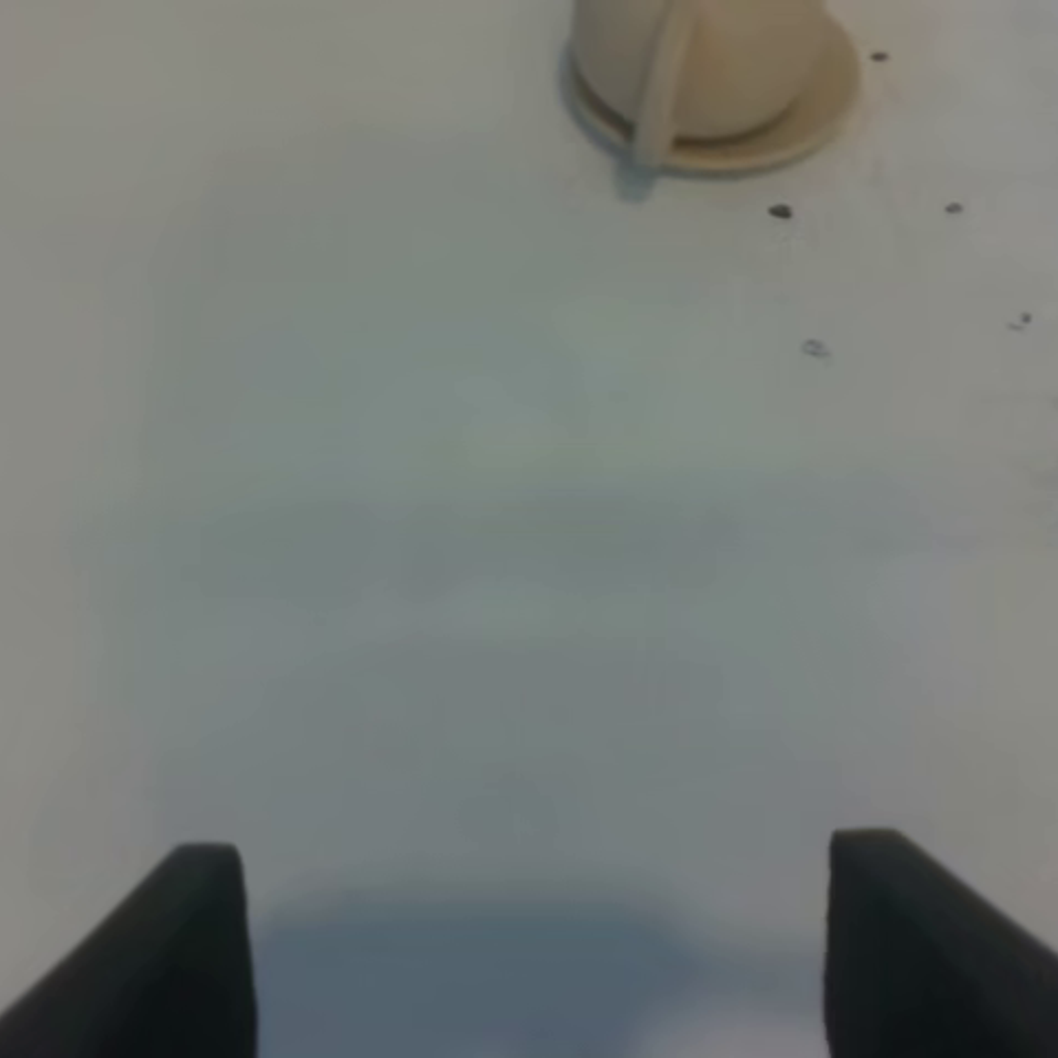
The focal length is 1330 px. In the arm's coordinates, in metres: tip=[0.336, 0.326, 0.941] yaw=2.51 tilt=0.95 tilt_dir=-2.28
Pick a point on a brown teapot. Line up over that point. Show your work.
Brown teapot: pixel (704, 62)
Where the gripper would land: below the image
Gap right in the image ≈ 0.087 m
Gap up in the image ≈ 0.331 m
Image right, in the arm's axes = (cos(yaw), sin(yaw)) = (cos(2.51), sin(2.51)) = (-0.807, 0.590)
Image up, in the arm's axes = (-sin(yaw), cos(yaw)) = (-0.590, -0.807)
Move = gap right × image right + gap up × image up = 0.087 × (-0.807, 0.590) + 0.331 × (-0.590, -0.807) = (-0.265, -0.216) m
New position = tip + move = (0.336, 0.326) + (-0.265, -0.216) = (0.071, 0.110) m
Length of the move = √((-0.265)² + (-0.216)²) = 0.342 m
Already lined up (within 0.02 m)? 0.342 ≥ 0.02, so no
